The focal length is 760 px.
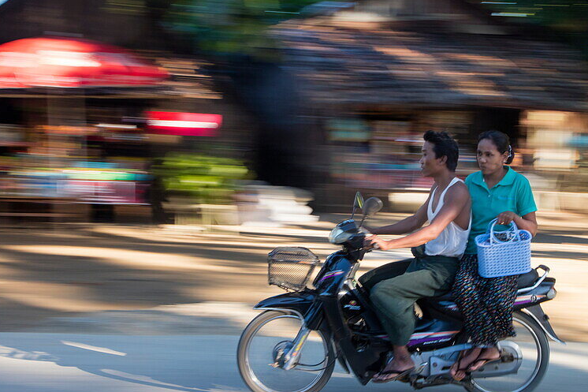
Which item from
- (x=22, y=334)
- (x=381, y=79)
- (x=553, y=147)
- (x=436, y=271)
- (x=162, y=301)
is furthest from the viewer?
(x=553, y=147)

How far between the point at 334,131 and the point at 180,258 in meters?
6.87

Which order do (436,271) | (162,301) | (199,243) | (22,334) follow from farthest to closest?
(199,243) > (162,301) > (22,334) > (436,271)

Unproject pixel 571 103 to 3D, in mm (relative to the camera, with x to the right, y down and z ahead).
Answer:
(5917, -1972, 15921)

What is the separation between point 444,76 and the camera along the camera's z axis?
15741 mm

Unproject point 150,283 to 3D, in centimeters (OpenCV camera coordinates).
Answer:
(-162, 99, 874)

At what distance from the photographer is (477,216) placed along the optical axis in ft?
15.8

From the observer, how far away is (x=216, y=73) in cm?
1615

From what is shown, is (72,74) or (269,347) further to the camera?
(72,74)

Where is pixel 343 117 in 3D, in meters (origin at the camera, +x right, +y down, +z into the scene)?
(1.06, -1.68, 16.35)

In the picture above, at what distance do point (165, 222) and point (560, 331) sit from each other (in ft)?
26.1

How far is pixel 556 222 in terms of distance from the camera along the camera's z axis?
49.0ft

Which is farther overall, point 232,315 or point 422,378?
point 232,315

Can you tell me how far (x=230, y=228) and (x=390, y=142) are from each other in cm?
524

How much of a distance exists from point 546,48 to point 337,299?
50.4 feet

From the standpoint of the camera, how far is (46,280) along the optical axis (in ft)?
29.0

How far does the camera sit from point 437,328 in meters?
4.77

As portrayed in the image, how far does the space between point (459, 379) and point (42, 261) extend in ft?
22.1

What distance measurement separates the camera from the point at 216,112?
49.0 ft

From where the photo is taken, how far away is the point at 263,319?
478 centimetres

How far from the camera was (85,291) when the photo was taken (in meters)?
8.29

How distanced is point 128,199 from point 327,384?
27.5ft

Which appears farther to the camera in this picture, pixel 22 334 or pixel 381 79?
pixel 381 79
